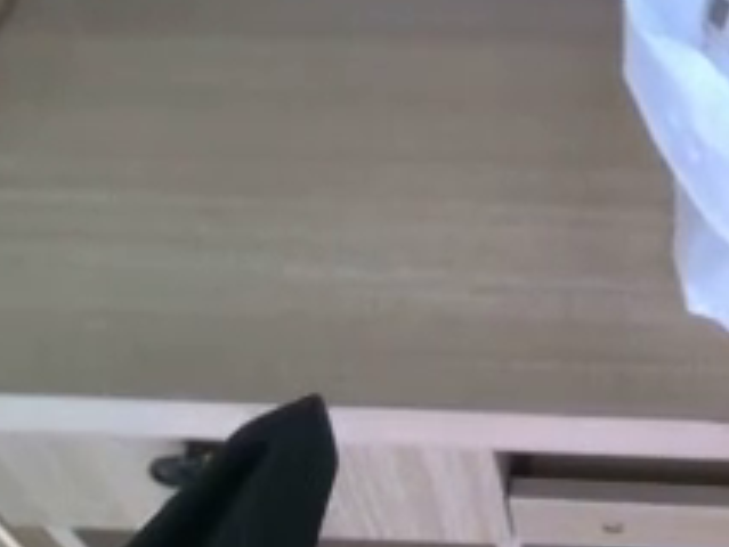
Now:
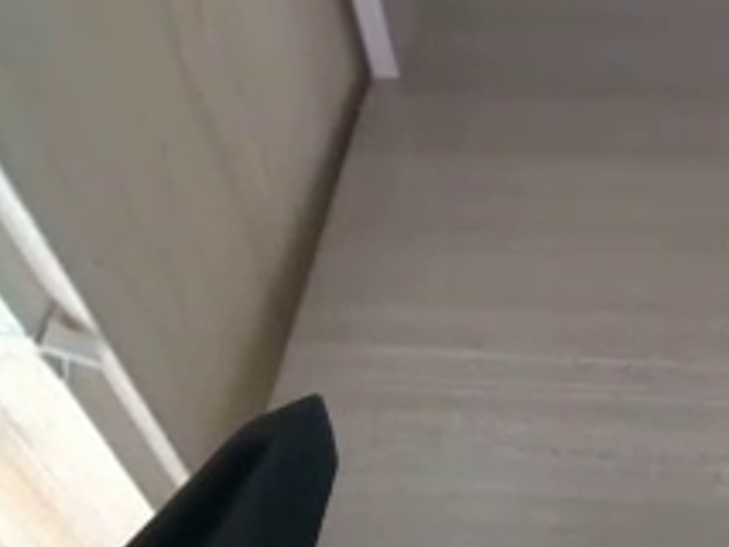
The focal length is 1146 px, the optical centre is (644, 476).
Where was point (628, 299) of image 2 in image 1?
[221, 150]
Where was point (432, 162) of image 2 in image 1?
[76, 40]
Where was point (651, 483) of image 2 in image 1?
[198, 297]
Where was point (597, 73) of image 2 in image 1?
out of view
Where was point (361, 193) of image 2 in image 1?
[4, 65]
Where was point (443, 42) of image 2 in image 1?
out of view
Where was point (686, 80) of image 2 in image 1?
out of view
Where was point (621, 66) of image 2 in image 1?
out of view
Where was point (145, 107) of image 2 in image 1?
out of view
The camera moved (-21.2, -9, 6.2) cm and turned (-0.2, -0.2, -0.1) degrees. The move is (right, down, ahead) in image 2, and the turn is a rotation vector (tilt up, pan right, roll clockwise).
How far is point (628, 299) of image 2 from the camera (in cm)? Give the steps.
In image 1: (221, 150)
Lens distortion: small
Without the rotation = (221, 150) rotated by (0.2, 0.2, 0.1) degrees = (226, 145)
Shift in x = 226 - 628 = -402 px
Pixels from centre = 226 - 644 = -418 px
Depth = (focal length · move right - pixels from centre · move ahead) / shift = (1146 · (-21.2) - (-418) · 6.2) / (-402) = (-24295.2 - (-2591.6)) / (-402) = -21703.6 / (-402) = 54.0 cm
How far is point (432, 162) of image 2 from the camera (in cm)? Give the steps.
In image 1: (76, 40)
Lens distortion: small
Without the rotation = (76, 40) rotated by (0.2, 0.2, 0.1) degrees = (81, 35)
Shift in x = 81 - 432 = -351 px
Pixels from centre = 81 - 644 = -563 px
Depth = (focal length · move right - pixels from centre · move ahead) / shift = (1146 · (-21.2) - (-563) · 6.2) / (-351) = (-24295.2 - (-3490.6)) / (-351) = -20804.6 / (-351) = 59.3 cm
